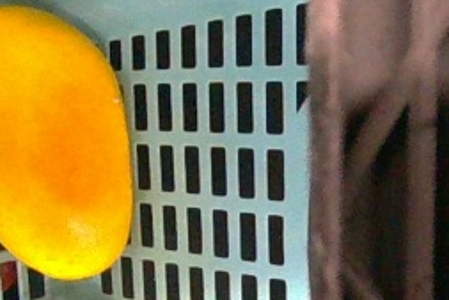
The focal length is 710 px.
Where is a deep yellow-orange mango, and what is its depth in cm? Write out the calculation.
Location: (48, 107)
Edge pixels: (49, 14), (55, 278)
Apparent size = sqrt((55 - 49)**2 + (278 - 14)**2) = 264 px
Physical size ~ 10.8 cm
Distance = focal length * physical size / apparent size = 710 * 10.8 / 264 = 29.0 cm
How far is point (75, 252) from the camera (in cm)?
29.3
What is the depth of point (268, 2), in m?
0.26
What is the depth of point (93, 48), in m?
0.30
